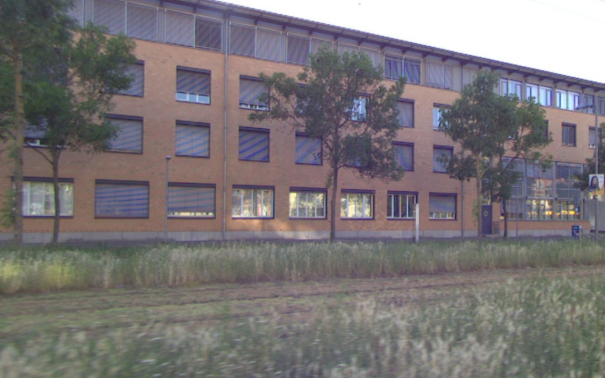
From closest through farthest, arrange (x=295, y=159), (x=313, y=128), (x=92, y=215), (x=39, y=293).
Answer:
1. (x=39, y=293)
2. (x=313, y=128)
3. (x=92, y=215)
4. (x=295, y=159)

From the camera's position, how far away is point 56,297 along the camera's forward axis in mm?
9376

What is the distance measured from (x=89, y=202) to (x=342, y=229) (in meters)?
15.6

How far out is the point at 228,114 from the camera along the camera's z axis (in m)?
33.1

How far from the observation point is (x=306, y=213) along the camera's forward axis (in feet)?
116

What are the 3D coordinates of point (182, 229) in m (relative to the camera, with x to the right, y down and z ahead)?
(-6.95, 2.30, 31.77)

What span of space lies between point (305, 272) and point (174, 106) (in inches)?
874

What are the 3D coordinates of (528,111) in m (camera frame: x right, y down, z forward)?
(14.48, -4.80, 31.81)

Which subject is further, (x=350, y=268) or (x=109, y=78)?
(x=109, y=78)

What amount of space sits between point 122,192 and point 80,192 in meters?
2.09

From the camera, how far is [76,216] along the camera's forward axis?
29.7 meters

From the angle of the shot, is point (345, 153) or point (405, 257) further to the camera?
point (345, 153)

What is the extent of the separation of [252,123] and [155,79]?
6.01 meters

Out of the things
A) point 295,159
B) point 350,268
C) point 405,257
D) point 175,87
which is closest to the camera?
point 350,268

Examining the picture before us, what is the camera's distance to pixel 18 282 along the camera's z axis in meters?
10.1

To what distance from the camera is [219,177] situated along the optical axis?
107 feet

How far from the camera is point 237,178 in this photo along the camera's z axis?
3315 centimetres

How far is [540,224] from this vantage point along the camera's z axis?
1706 inches

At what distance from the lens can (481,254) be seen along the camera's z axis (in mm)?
14191

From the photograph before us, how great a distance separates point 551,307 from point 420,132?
34.9 metres

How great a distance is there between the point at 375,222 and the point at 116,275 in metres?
27.6

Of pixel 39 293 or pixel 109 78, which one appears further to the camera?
pixel 109 78

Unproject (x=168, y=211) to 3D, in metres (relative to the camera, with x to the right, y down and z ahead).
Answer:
(-7.80, 1.28, 31.90)
